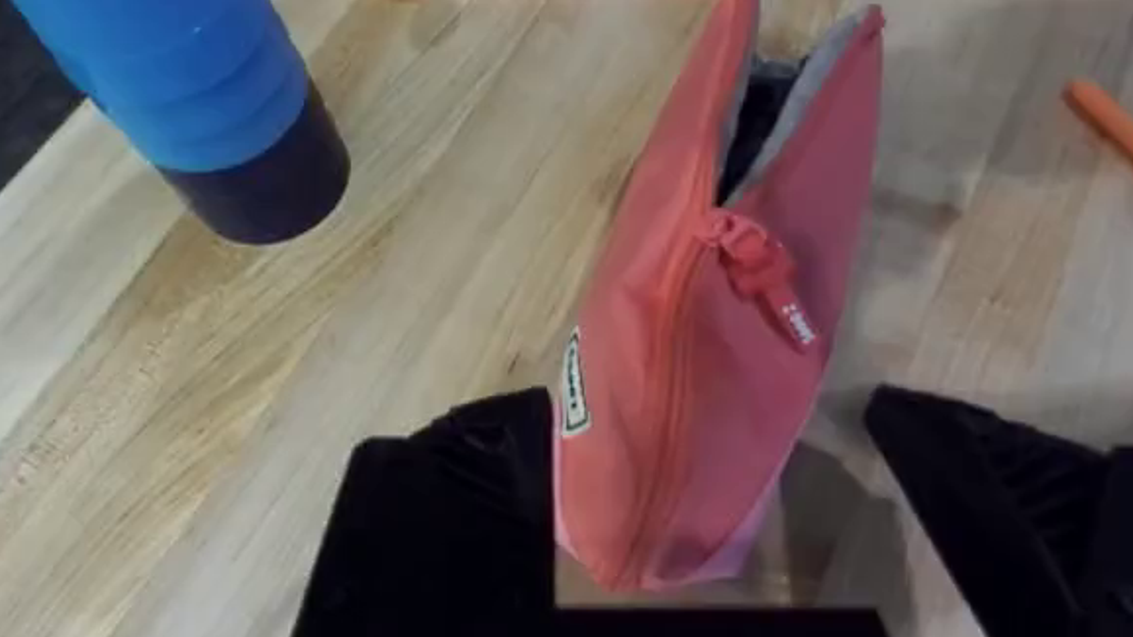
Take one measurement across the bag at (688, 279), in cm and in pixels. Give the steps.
True span: about 7.5 cm
Opposite edges: (603, 251), (834, 328)
Span in the image = sqrt((834 - 603)^2 + (328 - 251)^2) = 243 px
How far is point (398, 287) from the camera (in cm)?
31.7
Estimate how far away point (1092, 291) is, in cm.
30.7
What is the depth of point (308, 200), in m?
0.32
